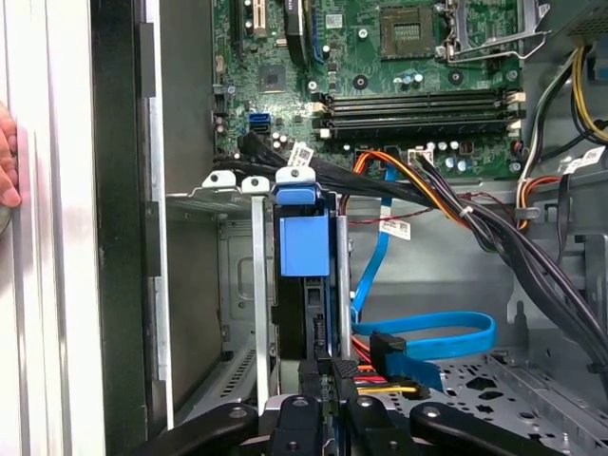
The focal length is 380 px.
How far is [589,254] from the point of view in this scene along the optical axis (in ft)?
0.923

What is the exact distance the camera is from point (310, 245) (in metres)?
0.166

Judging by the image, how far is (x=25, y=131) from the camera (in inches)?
13.57

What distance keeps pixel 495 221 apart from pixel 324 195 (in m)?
0.131

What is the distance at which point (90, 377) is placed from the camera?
34.0cm

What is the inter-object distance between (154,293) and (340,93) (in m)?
0.221

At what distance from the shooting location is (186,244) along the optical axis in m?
0.241

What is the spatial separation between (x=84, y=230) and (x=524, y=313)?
36.5cm

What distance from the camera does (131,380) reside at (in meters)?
0.154

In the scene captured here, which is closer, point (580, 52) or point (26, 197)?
point (580, 52)

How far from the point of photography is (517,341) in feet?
1.012

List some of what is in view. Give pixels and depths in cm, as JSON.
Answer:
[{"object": "disk", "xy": [319, 327], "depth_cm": 17.1}, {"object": "motherboard", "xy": [408, 57], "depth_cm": 29.9}]

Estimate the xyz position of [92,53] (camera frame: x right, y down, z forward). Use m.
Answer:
(-0.087, -0.074, 0.155)

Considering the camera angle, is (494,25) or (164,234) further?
(494,25)

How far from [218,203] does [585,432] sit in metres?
0.224

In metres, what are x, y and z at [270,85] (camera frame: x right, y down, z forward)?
(-0.026, -0.120, 0.307)

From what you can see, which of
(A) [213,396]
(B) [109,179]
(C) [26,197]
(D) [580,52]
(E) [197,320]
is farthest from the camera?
(C) [26,197]

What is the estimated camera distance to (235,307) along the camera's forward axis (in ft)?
1.059
